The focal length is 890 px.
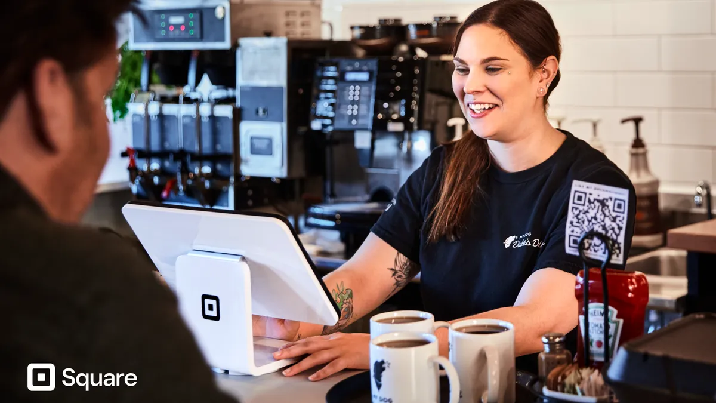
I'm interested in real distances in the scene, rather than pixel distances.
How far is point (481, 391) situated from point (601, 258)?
0.33 meters

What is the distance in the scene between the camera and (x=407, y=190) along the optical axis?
197 centimetres

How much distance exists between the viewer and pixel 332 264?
9.48 ft

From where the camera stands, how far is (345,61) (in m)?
3.23

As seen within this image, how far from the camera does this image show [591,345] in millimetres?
1173

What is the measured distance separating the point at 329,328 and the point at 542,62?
2.28 feet

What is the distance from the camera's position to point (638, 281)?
1.18 metres

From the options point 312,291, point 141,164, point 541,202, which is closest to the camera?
point 312,291

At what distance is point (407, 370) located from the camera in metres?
1.09

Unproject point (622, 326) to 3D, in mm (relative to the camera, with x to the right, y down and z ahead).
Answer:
(349, 165, 1175)

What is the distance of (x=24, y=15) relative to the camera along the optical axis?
2.02 feet

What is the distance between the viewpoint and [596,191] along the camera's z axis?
164cm

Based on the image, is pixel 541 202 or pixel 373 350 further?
pixel 541 202

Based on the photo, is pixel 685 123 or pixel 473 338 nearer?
pixel 473 338

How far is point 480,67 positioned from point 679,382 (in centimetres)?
98

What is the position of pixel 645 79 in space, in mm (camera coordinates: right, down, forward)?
(1005, -426, 3111)

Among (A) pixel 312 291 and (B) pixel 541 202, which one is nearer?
(A) pixel 312 291

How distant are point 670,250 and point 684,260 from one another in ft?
0.18

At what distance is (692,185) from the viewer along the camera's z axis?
305 centimetres

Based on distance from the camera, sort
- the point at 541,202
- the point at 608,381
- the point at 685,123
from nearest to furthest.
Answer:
the point at 608,381, the point at 541,202, the point at 685,123

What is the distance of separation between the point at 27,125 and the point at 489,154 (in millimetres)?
1364

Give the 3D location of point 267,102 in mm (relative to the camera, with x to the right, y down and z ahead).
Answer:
(-348, -378, 3398)

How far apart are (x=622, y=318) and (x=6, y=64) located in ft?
2.78
